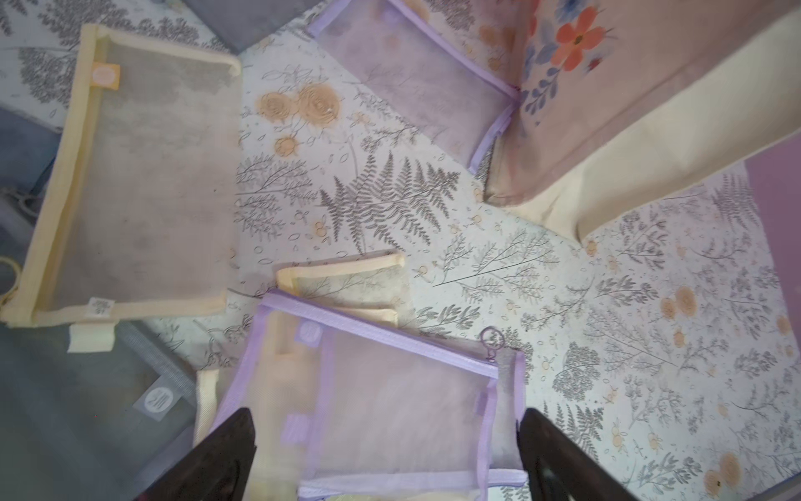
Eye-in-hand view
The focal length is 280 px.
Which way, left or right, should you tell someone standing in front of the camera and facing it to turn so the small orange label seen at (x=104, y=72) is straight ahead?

right

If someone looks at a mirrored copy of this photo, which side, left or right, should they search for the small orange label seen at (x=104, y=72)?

right

